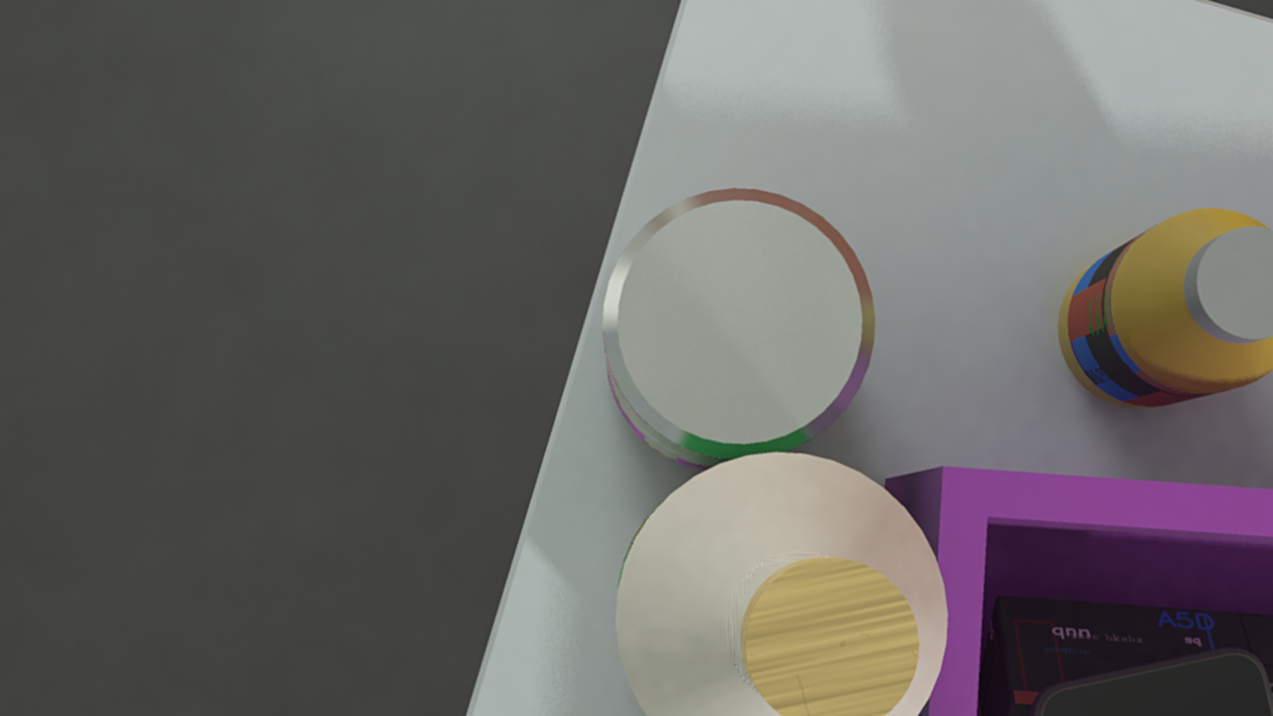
Seen from the camera, which is farther off, the can at (736, 327) or the bottle at (774, 617)? Answer in a sentence.
The can is further away.

How long would a straight line from the can at (736, 327) to the bottle at (774, 617) be, in mm? Roughly is fine. Answer in a sentence.
I get 203 millimeters.

Find the difference in distance from the camera, the spot at (444, 443) versus the spot at (1168, 238). (in mm) Roughly is fine. Answer in a sentence.
I'd say 711 millimeters.

Say the depth of the spot at (1095, 490). (in mm) Roughly is fine. Tell me briefly.
Estimated at 536 millimeters.

camera to the spot at (1046, 572) distance pls
(in mm) Roughly is fine. Tell me briefly.
Estimated at 650 millimeters.

Estimate the distance between the camera and the spot at (500, 689). (in mm) Roughly is fine. Answer in a sentence.
The depth is 649 millimeters.

How far off is the spot at (261, 63) from whoever took this picture, in mm? Roughly is fine. Tell me briefly.
Roughly 1300 millimeters from the viewpoint.

Find the distance between the spot at (261, 63) and the spot at (1168, 238). (in mm) Roughly is fine. Tell me briefly.
842 millimeters

